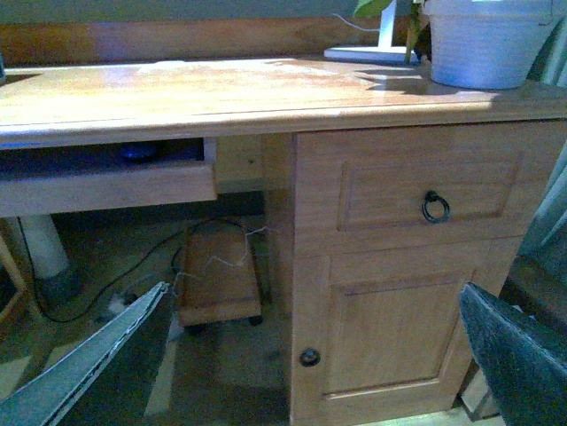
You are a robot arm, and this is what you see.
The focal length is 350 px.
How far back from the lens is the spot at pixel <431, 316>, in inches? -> about 26.4 inches
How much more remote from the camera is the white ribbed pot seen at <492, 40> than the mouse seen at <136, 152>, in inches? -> about 2.6 inches
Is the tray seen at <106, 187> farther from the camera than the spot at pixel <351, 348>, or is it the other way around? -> the spot at pixel <351, 348>
